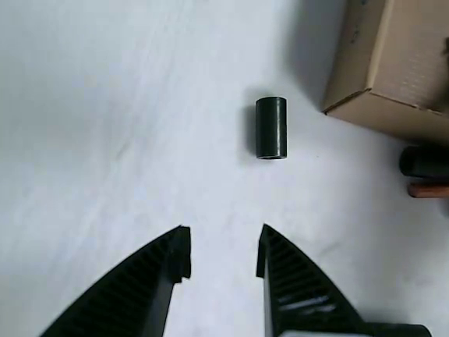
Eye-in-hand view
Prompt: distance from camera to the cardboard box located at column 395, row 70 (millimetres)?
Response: 247 millimetres

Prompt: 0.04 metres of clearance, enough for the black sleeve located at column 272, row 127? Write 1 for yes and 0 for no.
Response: 1

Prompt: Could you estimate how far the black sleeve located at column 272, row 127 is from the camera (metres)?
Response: 0.211 metres

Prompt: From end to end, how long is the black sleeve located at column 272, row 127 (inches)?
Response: 1.5 inches

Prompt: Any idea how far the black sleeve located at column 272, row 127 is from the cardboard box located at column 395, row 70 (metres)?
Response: 0.109 metres

